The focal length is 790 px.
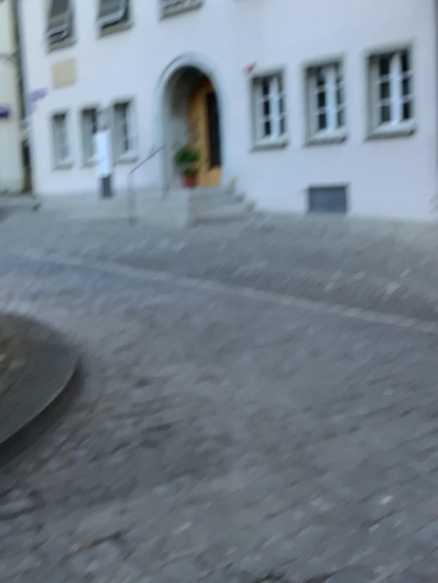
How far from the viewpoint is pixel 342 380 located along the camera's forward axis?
455 cm

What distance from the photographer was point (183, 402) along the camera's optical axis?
13.4 ft

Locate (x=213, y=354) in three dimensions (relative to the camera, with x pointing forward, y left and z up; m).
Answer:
(5.02, 0.03, -0.40)

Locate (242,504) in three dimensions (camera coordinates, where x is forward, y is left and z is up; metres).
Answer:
(2.94, -0.09, -0.78)

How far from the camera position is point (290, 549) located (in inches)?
104

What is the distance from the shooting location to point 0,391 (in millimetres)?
3930

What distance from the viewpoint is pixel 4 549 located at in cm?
261

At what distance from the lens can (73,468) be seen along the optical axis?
10.6ft

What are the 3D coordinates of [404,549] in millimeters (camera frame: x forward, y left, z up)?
(2638, -609, -844)

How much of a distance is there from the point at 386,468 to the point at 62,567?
1413 mm

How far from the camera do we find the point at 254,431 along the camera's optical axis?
3.69m

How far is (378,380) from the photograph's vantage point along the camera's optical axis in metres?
4.57

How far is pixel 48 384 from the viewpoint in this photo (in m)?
4.10
